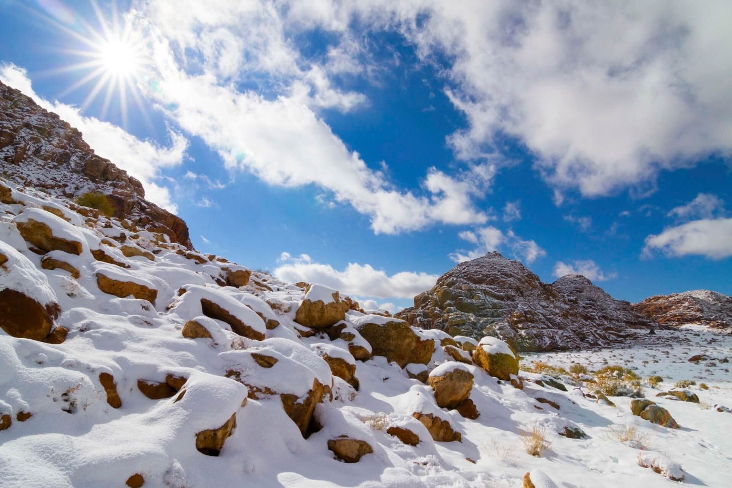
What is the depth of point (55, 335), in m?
4.699
